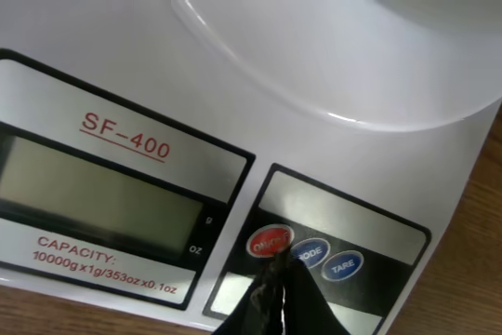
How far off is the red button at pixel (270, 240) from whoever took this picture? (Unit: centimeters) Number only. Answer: 9.9
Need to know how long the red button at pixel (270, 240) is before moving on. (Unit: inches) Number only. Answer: 0.6
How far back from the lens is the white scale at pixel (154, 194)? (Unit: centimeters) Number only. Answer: 8.7
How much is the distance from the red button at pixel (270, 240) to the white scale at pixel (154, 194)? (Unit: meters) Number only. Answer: 0.038
